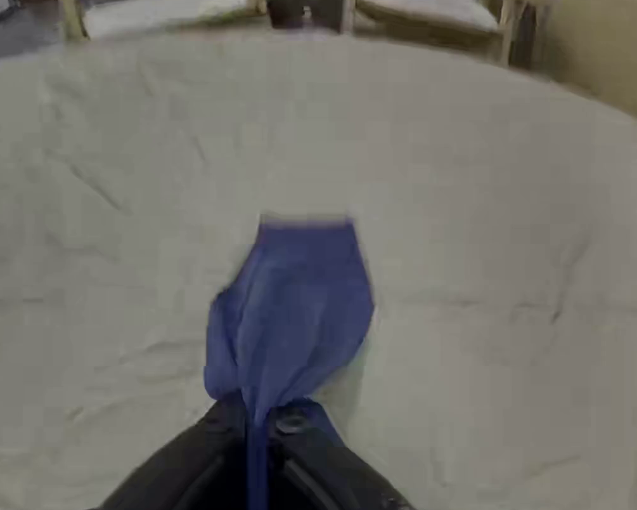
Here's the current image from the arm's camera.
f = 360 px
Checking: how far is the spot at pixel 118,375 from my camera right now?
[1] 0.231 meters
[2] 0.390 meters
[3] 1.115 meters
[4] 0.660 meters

1

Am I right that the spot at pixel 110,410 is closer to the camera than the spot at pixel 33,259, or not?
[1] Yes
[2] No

1

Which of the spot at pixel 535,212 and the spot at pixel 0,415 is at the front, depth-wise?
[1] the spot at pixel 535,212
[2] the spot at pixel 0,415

2

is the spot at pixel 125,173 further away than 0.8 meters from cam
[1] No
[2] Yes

1

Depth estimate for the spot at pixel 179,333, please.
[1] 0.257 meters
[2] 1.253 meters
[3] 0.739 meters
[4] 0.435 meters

1

